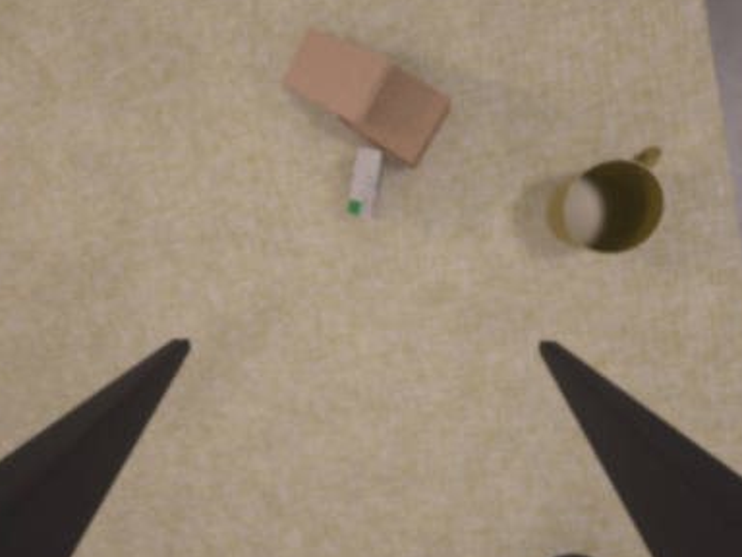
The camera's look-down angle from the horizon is 79 deg.
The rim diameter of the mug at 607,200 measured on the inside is 81 mm.
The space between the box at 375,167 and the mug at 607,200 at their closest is 178 mm.
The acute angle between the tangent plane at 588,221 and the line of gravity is 90 deg.
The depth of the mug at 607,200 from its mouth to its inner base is 78 mm.
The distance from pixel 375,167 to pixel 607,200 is 246 mm.
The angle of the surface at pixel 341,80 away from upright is 61 deg.
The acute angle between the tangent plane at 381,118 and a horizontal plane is 0 deg.
